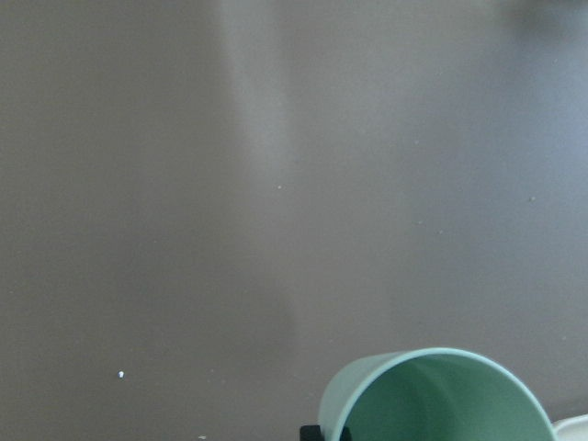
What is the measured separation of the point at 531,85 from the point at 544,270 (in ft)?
0.527

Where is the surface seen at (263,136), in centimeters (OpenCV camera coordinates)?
(-2.3, -6.4, 31.6)

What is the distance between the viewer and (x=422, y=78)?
0.351 m

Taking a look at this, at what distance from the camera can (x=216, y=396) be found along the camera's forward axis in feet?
0.872

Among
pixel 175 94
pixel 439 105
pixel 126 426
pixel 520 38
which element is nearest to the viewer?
pixel 126 426

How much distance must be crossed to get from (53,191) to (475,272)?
299 millimetres

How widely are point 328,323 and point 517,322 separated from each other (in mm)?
141

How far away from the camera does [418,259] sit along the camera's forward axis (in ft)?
1.017

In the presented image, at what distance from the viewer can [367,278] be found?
0.300 meters

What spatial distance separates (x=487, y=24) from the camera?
376 millimetres

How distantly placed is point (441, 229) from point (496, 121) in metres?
0.110

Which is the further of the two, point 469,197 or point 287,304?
point 469,197

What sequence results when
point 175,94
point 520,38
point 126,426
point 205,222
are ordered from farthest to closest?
point 520,38, point 175,94, point 205,222, point 126,426

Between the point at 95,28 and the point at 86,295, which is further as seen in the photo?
the point at 95,28

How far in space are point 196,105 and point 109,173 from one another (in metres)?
0.078

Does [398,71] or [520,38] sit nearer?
[398,71]

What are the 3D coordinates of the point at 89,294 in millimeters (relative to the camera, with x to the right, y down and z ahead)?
(-129, 45, 270)

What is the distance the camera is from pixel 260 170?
0.309 m

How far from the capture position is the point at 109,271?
27.5 cm

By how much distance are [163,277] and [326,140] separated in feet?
0.505

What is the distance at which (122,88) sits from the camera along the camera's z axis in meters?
0.309

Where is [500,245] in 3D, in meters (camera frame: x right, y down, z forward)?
(0.155, 0.017, 0.323)

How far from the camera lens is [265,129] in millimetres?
318
